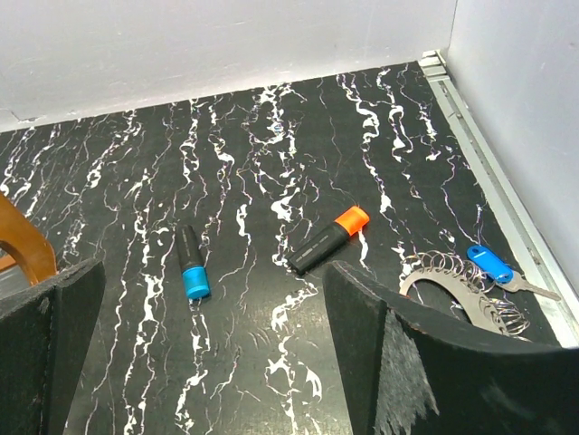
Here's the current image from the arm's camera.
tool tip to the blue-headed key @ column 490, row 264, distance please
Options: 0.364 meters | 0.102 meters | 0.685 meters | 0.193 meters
0.364 meters
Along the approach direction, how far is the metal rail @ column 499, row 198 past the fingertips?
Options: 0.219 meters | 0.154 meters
0.219 meters
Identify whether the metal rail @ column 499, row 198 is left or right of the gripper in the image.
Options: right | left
right
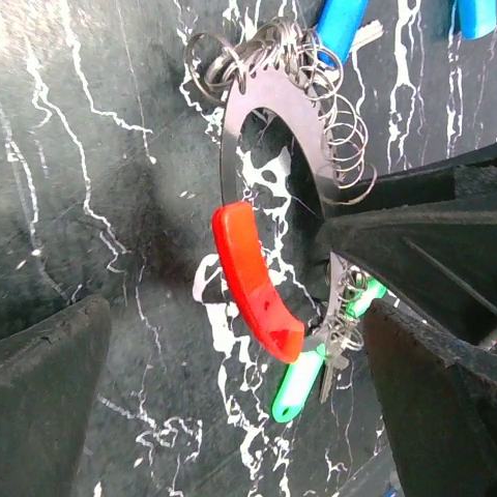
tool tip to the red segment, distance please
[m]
0.012 meters
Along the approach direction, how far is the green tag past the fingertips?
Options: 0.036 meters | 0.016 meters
0.016 meters
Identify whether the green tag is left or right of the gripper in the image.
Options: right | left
right
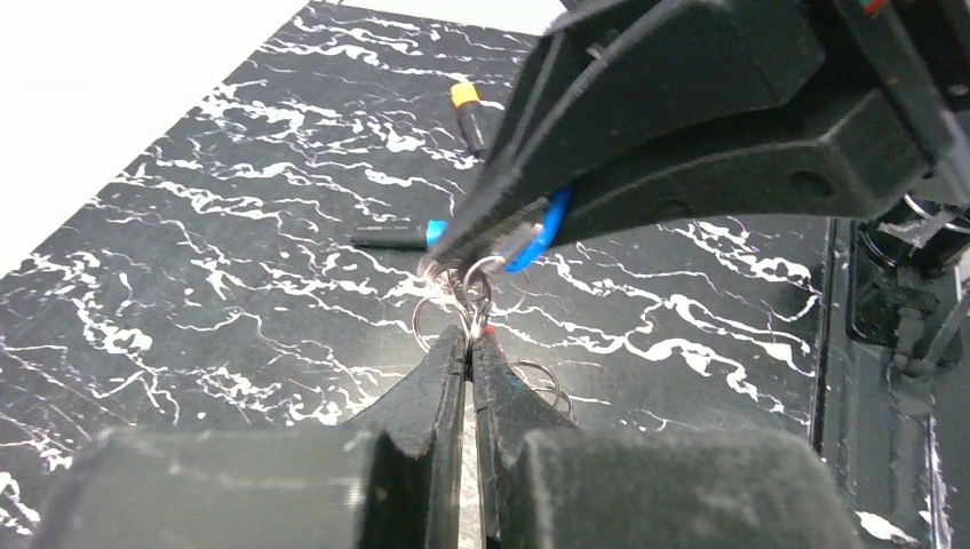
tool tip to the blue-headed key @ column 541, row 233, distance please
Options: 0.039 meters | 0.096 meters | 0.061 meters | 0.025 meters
0.039 meters
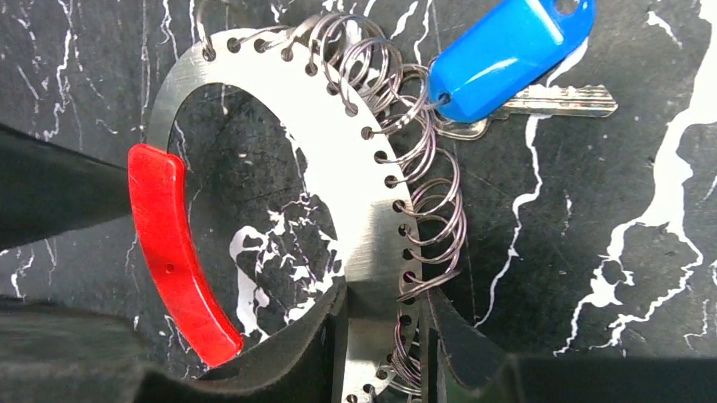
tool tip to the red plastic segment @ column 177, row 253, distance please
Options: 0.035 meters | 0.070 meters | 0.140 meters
0.070 meters
